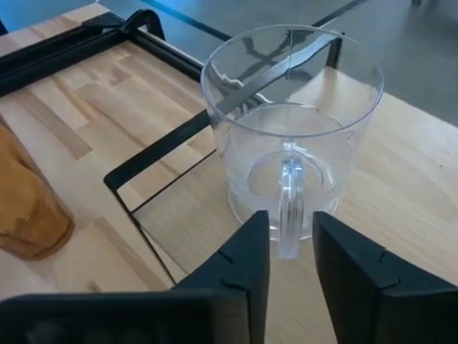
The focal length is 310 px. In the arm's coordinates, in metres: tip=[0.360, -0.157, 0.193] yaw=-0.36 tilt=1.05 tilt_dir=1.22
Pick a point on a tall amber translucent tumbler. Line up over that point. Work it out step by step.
Tall amber translucent tumbler: pixel (18, 218)
Going straight down, the gripper lands at: (298, 223)
Offset right in the picture ≈ -0.226 m
Offset up in the picture ≈ 0.082 m
Picture right, in the arm's axes = (cos(yaw), sin(yaw)) = (cos(-0.36), sin(-0.36)) = (0.936, -0.352)
Picture up, in the arm's axes = (-sin(yaw), cos(yaw)) = (0.352, 0.936)
Move = offset right · picture right + offset up · picture up = -0.226 · (0.936, -0.352) + 0.082 · (0.352, 0.936) = (-0.183, 0.156) m
New position = tip + move = (0.360, -0.157) + (-0.183, 0.156) = (0.177, -0.001) m
Distance to move = √((-0.183)² + 0.156²) = 0.240 m
Lined up to begin with (within 0.02 m)? 0.240 ≥ 0.02, so no
